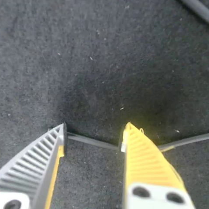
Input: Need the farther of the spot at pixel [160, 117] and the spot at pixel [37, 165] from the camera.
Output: spot at pixel [160, 117]
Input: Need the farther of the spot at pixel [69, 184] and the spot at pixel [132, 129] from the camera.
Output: spot at pixel [69, 184]
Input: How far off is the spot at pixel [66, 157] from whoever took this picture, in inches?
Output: 5.6
